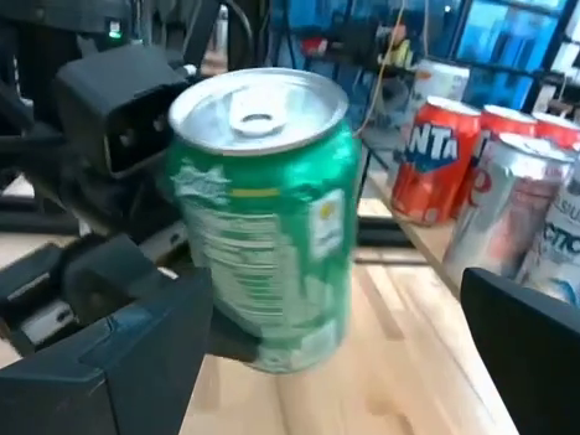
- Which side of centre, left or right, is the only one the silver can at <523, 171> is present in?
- Right.
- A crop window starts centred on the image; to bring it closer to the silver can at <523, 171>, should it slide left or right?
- Right.
